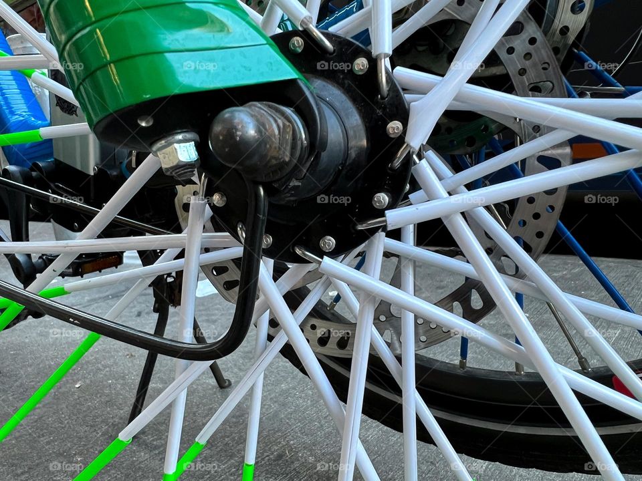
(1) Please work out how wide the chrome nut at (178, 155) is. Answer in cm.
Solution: 1.8 centimeters.
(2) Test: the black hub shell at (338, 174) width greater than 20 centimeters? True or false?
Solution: False.
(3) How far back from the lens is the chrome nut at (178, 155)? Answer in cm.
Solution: 36.5 centimeters.
